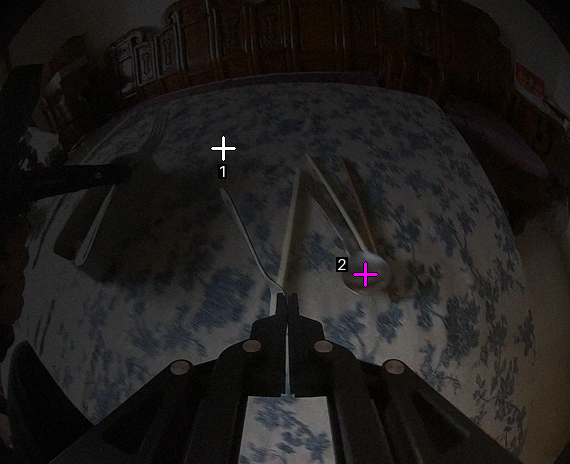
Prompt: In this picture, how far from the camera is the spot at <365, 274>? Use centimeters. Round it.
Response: 19 centimetres

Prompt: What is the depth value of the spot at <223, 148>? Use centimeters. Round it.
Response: 36 centimetres

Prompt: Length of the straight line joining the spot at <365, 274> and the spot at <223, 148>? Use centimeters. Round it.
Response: 30 centimetres

